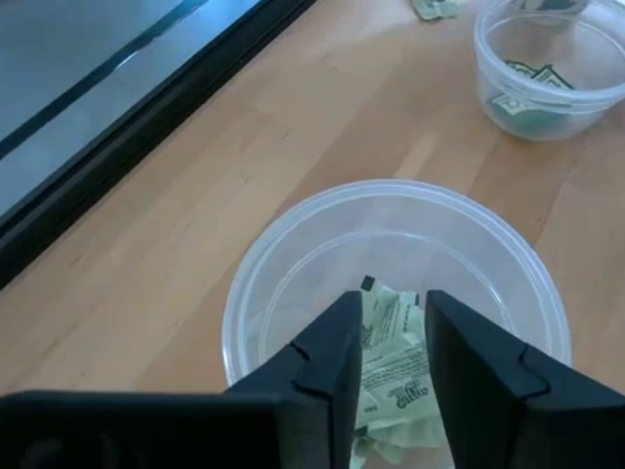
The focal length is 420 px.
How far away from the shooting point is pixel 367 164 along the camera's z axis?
0.269 metres

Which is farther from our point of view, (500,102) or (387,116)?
(387,116)

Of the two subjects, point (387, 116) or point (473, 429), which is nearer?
point (473, 429)

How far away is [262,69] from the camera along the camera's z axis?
323 mm

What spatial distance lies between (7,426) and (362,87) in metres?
0.302

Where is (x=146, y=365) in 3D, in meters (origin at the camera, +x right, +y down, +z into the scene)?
(-0.082, 0.065, 0.214)

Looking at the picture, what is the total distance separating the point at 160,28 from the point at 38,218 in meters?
1.722

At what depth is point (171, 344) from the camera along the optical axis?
21.8 centimetres

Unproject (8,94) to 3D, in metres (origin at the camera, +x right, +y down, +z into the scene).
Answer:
(-1.123, -0.519, 1.636)

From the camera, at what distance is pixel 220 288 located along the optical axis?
0.232m

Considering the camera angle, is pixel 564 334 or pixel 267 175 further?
pixel 267 175

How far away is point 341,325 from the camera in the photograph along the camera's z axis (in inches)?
3.24

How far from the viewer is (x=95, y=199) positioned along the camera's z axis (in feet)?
0.878

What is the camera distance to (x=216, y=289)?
232 mm

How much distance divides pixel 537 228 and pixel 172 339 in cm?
21.1

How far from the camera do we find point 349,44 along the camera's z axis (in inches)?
13.09

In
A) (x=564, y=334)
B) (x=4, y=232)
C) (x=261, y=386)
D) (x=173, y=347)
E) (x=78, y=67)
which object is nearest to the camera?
(x=261, y=386)

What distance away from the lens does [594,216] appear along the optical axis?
238 mm

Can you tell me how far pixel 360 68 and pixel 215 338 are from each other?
8.70 inches

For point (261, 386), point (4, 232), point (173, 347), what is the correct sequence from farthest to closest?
1. point (4, 232)
2. point (173, 347)
3. point (261, 386)

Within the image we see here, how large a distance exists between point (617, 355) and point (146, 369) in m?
0.234

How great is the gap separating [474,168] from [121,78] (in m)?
1.586

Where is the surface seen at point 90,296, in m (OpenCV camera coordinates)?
(-0.120, 0.034, 0.236)
